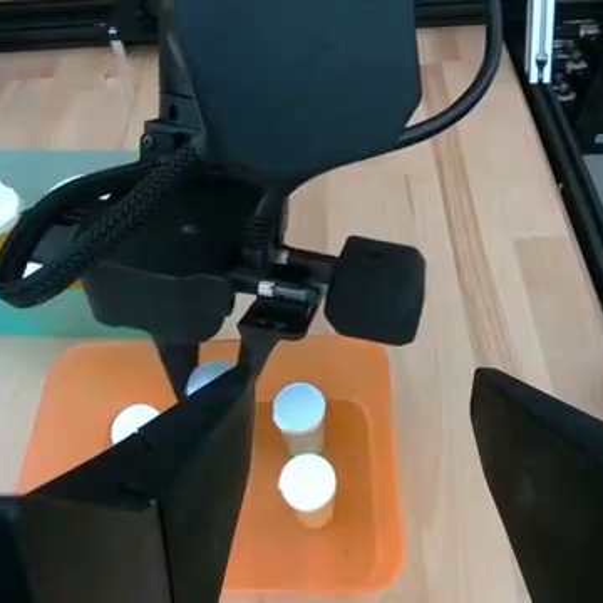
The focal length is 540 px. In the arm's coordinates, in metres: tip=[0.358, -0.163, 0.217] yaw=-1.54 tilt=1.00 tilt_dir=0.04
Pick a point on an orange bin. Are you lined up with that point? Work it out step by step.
Orange bin: at (339, 560)
Spot straight below the gripper: (338, 598)
Offset right in the image ~ 0.001 m
Offset up in the image ~ 0.019 m
Image right, in the arm's axes = (cos(yaw), sin(yaw)) = (cos(-1.54), sin(-1.54)) = (0.031, -1.000)
Image up, in the arm's axes = (-sin(yaw), cos(yaw)) = (1.000, 0.031)
Move = offset right * image right + offset up * image up = 0.001 * (0.031, -1.000) + 0.019 * (1.000, 0.031) = (0.019, 0.000) m
Target = tip + move = (0.358, -0.163) + (0.019, 0.000) = (0.377, -0.163) m
Length of the move = sqrt(0.019**2 + 0.000**2) = 0.019 m
Lined up (within 0.02 m)? 0.019 < 0.02, so yes
